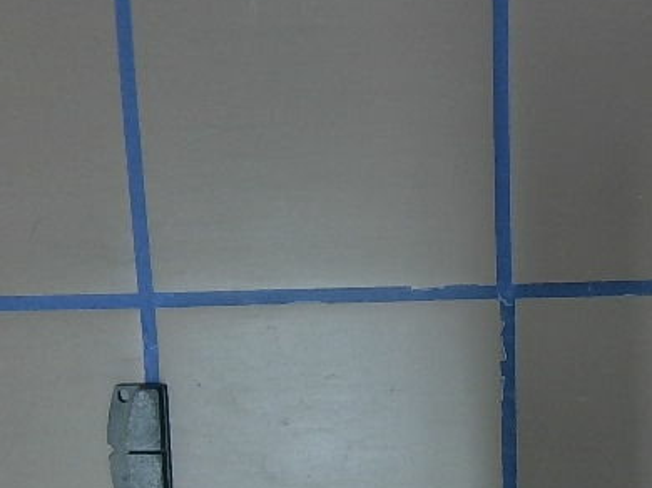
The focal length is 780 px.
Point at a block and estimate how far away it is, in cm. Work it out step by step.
Location: (139, 448)
Opposite edges: (109, 450), (169, 446)
Size in pixels = √((169 - 109)² + (450 - 446)²) = 60 px
True size ≈ 4.2 cm
Distance from the camera = focal length · true size / size in pixels = 780 · 4.2 / 60 = 54.6 cm
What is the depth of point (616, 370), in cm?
52.4
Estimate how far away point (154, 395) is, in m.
0.52
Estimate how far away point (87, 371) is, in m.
0.53
